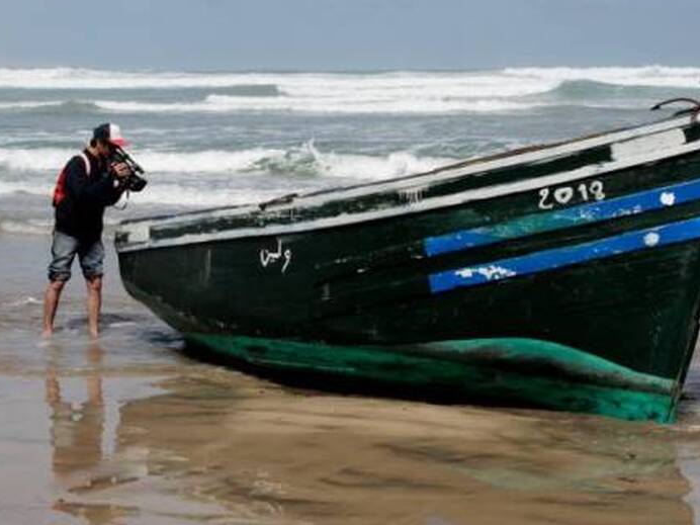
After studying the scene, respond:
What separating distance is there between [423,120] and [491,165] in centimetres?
2656

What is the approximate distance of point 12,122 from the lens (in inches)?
1335

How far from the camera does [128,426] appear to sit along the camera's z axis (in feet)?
21.9

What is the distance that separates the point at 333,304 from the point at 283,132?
22660 millimetres

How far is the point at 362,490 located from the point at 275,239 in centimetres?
229

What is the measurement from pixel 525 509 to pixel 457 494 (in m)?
0.29

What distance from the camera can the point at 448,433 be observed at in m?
6.61

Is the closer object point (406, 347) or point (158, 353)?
point (406, 347)

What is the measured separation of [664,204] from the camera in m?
6.61

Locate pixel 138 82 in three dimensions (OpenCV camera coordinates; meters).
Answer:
(-8.08, -6.87, 58.83)

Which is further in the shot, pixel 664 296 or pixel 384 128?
pixel 384 128

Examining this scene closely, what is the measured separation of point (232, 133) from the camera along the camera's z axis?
29893 mm

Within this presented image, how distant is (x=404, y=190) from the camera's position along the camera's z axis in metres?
7.05

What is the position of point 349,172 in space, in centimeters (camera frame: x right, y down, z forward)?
(-1, -132, 2270)

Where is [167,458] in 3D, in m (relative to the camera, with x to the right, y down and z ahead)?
(-0.71, 0.77, 6.05)

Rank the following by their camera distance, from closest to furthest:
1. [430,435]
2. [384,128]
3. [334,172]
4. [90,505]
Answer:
1. [90,505]
2. [430,435]
3. [334,172]
4. [384,128]

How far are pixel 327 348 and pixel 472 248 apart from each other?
1.04m

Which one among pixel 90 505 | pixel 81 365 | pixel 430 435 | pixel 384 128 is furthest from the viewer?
pixel 384 128

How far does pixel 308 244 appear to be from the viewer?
748 centimetres

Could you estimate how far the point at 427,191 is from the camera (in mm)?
6993

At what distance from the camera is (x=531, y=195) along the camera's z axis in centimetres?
675

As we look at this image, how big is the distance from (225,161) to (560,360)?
17.0 meters
